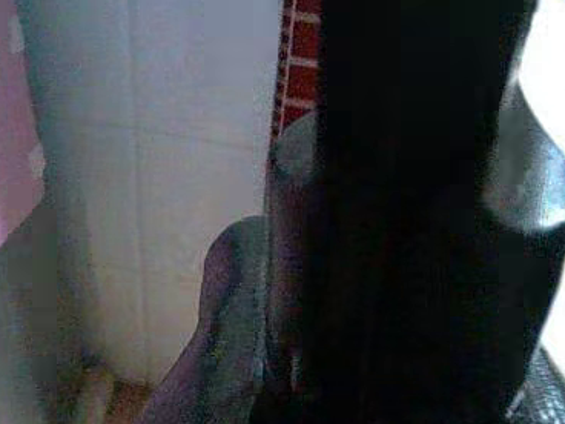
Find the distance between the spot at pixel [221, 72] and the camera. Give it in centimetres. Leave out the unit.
77.8
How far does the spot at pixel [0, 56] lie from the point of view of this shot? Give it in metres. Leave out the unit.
0.619
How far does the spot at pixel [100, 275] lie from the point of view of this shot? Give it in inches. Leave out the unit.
39.0
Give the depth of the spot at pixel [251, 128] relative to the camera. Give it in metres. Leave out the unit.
0.808
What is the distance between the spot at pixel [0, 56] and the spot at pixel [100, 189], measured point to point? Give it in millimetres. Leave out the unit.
310
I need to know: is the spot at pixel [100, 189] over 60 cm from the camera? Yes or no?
yes
